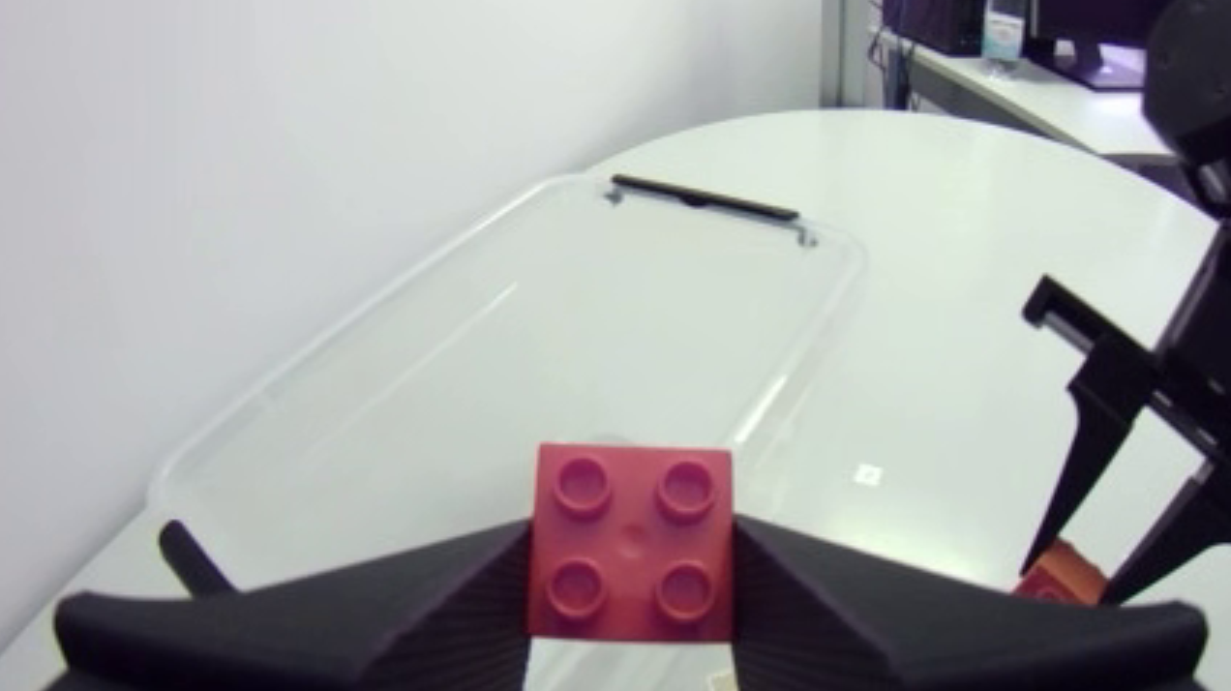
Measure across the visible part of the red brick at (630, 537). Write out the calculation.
Actual span ≈ 2.8 cm
Endpoints: (627, 643), (634, 448)
Span in pixels = sqrt((634 - 627)^2 + (643 - 448)^2) = 195 px
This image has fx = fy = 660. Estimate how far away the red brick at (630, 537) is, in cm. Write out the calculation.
Depth = focal length * actual span / span in pixels = 660 * 2.8 / 195 = 9.5 cm
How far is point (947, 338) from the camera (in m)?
0.495
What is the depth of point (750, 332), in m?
0.351
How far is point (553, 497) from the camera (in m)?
0.093
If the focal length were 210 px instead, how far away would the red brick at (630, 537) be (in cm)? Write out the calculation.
Depth = focal length * actual span / span in pixels = 210 * 2.8 / 195 = 3.0 cm
